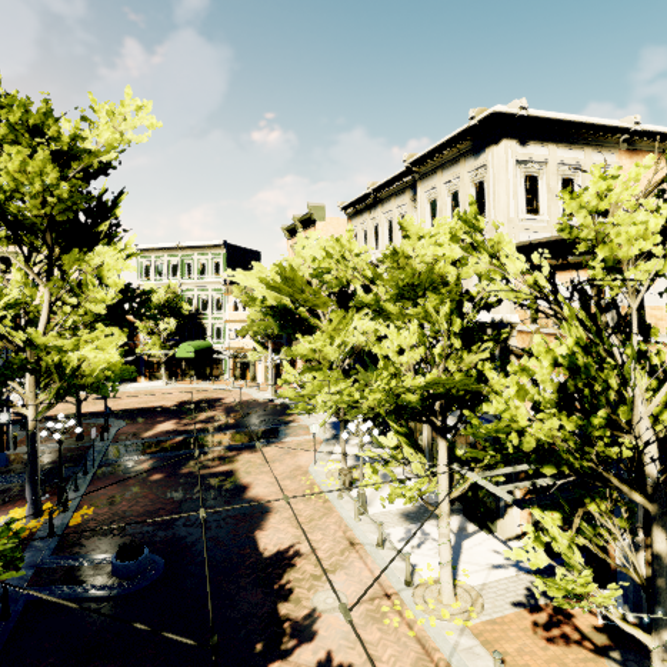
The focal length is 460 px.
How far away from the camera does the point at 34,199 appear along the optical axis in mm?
15752

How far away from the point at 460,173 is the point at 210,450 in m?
19.6

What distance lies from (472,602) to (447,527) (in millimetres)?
1990

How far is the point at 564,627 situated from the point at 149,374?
145ft

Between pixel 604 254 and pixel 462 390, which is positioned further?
pixel 462 390

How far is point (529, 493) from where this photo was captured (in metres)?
15.5

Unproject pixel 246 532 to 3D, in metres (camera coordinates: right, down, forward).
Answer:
(-3.12, 7.00, 17.29)

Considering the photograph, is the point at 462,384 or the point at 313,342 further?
the point at 313,342

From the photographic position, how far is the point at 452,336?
34.5ft

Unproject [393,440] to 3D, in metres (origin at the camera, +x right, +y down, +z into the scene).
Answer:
(1.87, 3.23, 14.60)

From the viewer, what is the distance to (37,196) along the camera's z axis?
51.6 ft

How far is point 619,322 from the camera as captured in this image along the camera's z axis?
26.5 feet

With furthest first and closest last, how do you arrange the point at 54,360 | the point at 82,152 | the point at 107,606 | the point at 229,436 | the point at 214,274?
the point at 214,274
the point at 229,436
the point at 54,360
the point at 82,152
the point at 107,606

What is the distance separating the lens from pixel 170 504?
64.5ft

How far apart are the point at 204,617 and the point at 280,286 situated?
35.6ft

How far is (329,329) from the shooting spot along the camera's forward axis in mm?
19415

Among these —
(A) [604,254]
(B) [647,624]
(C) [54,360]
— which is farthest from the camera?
(C) [54,360]

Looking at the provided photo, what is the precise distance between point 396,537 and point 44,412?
13867 millimetres

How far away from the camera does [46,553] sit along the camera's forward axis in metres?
15.9

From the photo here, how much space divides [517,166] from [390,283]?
8079 millimetres

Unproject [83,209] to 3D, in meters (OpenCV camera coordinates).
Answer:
(-10.07, -5.08, 18.04)

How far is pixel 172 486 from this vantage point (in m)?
21.5

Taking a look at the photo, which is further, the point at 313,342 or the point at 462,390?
the point at 313,342
